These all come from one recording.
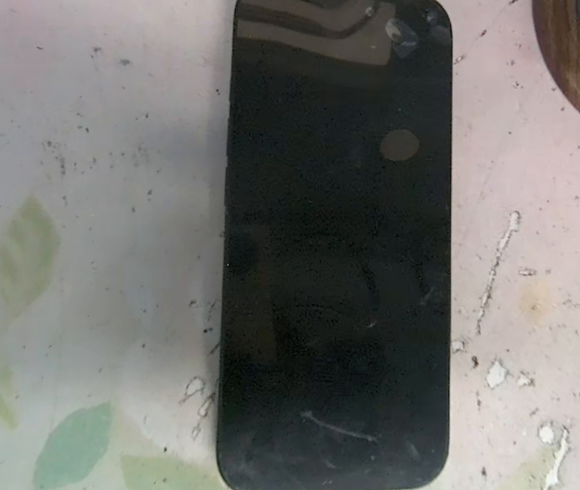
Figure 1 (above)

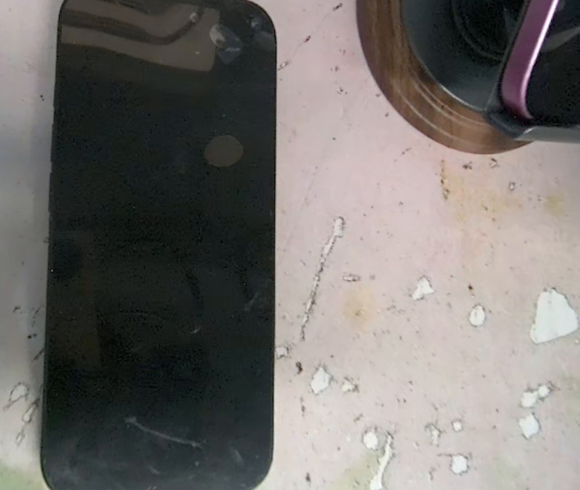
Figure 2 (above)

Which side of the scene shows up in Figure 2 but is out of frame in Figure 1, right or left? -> right
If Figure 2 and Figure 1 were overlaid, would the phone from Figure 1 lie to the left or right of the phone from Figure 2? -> right
